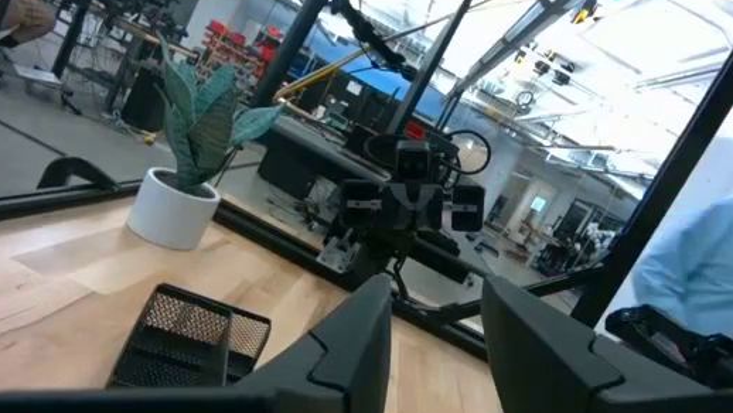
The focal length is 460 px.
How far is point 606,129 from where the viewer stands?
3979mm

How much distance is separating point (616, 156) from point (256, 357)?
14.120 feet

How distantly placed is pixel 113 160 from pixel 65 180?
241.7 centimetres

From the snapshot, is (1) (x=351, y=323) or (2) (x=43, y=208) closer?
(1) (x=351, y=323)

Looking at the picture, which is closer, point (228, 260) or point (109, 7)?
point (228, 260)

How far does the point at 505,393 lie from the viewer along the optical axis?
87 millimetres

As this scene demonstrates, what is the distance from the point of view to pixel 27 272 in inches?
14.99

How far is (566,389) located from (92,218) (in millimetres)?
554

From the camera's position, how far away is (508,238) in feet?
13.86

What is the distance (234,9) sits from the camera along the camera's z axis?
156.07 inches

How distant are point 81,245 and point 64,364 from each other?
16.6 cm

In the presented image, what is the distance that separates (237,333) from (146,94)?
340.6 centimetres

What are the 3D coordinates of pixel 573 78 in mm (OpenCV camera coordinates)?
(1877, -1159, 4021)

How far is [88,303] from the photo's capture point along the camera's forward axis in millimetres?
383

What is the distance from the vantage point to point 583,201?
4054mm

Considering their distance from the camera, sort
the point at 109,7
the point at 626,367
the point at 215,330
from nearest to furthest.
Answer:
the point at 626,367
the point at 215,330
the point at 109,7

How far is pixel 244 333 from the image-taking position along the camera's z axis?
0.41 m

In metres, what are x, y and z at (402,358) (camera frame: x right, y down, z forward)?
(0.045, 0.185, 0.554)

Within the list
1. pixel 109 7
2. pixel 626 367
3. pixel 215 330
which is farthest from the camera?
pixel 109 7

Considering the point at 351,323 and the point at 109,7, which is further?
the point at 109,7

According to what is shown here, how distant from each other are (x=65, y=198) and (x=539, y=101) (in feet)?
13.80

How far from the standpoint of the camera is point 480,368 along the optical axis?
2.090 ft

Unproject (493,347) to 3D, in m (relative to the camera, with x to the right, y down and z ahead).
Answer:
(0.027, 0.029, 0.094)
